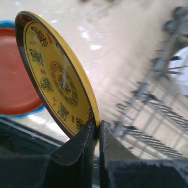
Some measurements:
The yellow-patterned plate near (55, 74) sits 7.1 in from the camera.
The camera is separated from the point at (69, 100) by 7.2 in.
The point at (65, 145) lies at roughly 3.5 in from the camera.
The point at (67, 113) is at a depth of 7.5 in.
Straight-line distance, the yellow-patterned plate near (55, 74) to the point at (65, 145): 4.2 in.
